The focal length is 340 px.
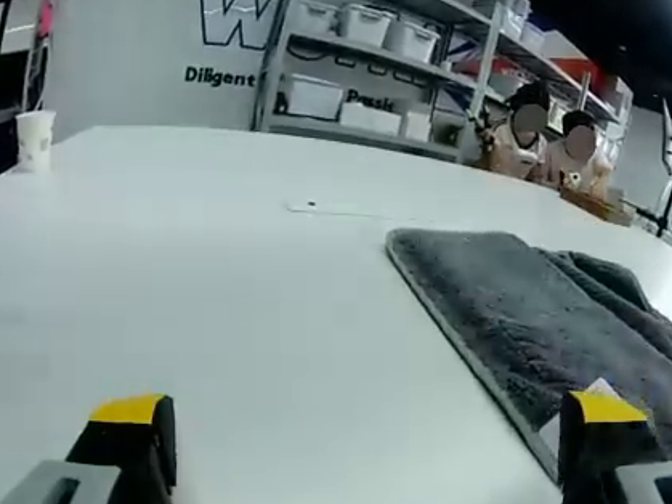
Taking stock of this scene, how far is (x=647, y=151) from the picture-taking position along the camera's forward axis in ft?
11.557

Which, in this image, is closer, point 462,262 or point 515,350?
point 515,350

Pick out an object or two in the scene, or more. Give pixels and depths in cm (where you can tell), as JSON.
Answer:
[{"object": "white table", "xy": [214, 283], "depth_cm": 22.0}, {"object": "dark grey towel", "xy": [550, 323], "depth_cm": 21.8}, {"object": "paper cup", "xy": [34, 140]}]

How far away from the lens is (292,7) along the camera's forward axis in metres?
1.560

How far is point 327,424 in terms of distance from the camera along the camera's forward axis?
13.7 cm

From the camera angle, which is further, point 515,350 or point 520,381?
point 515,350

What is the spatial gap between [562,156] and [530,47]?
1.470 meters

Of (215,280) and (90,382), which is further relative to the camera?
(215,280)

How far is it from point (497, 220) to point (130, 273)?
540 mm

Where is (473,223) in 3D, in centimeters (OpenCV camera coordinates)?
(20.5, -4.2, 47.7)

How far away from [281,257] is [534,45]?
3329mm

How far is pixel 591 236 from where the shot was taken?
635mm

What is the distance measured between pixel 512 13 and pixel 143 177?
305.0 centimetres

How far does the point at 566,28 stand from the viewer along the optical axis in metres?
2.782

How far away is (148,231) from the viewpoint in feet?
0.866

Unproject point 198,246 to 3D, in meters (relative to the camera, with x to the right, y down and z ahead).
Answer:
(-0.112, -0.004, 0.260)

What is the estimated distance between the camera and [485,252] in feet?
1.030

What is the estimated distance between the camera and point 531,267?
306mm
